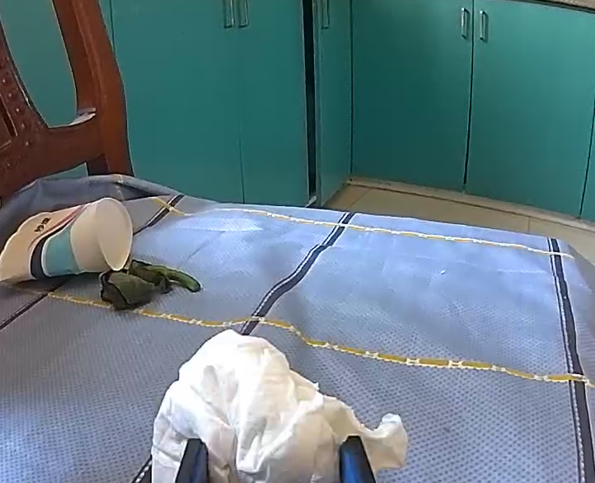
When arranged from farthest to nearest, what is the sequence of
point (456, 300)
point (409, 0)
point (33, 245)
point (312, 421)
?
point (409, 0), point (33, 245), point (456, 300), point (312, 421)

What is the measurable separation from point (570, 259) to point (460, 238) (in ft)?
0.272

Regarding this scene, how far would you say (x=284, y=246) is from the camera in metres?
0.356

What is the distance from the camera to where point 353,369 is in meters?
0.222

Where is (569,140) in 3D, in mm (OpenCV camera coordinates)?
(875, -358, 1460)

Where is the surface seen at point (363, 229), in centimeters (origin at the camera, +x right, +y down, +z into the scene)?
(5.0, -1.0, 37.9)

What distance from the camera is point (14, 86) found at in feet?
1.093

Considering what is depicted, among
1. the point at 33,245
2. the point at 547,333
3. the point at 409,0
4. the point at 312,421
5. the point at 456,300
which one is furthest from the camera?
the point at 409,0

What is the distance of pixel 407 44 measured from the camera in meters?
1.592

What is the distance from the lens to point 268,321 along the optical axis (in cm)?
26.2

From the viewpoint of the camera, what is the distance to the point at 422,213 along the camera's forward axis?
1.609 metres

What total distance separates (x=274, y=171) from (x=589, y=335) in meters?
1.146

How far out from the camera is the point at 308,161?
1521 mm

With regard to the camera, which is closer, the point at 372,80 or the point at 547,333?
the point at 547,333

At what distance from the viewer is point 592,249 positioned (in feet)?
4.581

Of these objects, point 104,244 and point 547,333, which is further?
point 104,244

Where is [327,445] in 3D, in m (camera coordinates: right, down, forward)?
(0.007, 0.045, 0.106)

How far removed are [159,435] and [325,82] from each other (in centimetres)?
149.6

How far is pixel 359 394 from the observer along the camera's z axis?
205mm

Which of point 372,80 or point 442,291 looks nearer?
point 442,291

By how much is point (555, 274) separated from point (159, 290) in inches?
9.96

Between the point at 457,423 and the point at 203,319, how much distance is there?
0.484 ft

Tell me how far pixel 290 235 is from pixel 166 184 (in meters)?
0.635
